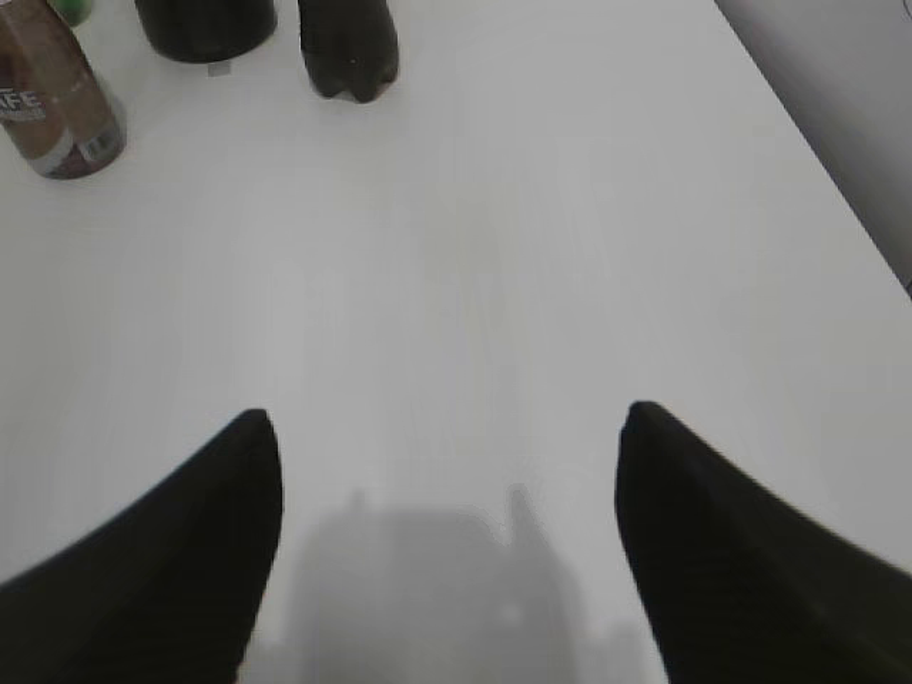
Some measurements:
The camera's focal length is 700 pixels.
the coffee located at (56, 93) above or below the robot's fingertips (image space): above
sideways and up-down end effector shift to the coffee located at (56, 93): 7.4 inches left / 1.2 inches up
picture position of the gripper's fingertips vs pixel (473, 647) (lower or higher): higher
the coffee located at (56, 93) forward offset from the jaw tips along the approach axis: 10.3 inches
